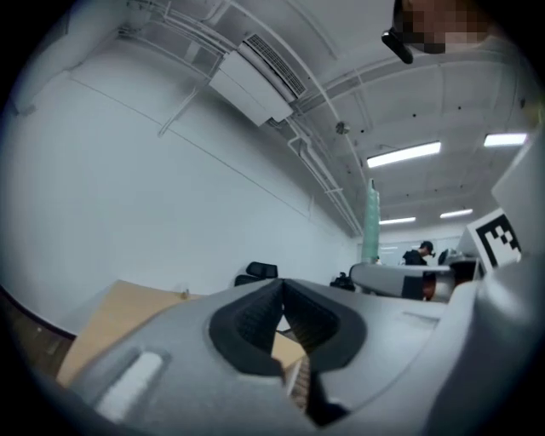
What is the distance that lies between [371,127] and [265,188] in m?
2.268

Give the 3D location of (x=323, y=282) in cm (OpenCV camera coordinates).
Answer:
(112.0, 163.0, 283.9)

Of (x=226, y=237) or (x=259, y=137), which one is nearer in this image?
(x=226, y=237)

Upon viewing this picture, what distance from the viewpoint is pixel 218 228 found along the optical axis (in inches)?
49.15

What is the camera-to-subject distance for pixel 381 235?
163.09 inches

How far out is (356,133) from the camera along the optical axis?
1982mm

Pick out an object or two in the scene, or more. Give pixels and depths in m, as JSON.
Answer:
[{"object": "green grip", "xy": [370, 222], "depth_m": 0.155}]

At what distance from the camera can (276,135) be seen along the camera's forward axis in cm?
210.8

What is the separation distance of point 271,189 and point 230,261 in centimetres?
113.7

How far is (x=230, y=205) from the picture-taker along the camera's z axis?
4.523 ft

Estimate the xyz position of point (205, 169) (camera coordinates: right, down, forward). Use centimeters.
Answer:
(-74.0, -47.5, 119.0)

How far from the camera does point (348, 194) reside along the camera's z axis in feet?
11.881

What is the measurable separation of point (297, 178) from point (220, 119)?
165.5 cm

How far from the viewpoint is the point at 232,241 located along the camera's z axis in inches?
52.88

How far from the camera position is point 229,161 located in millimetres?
1405

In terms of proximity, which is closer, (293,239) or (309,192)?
(293,239)

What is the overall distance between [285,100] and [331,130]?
4.211 feet

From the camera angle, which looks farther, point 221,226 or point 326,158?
point 326,158
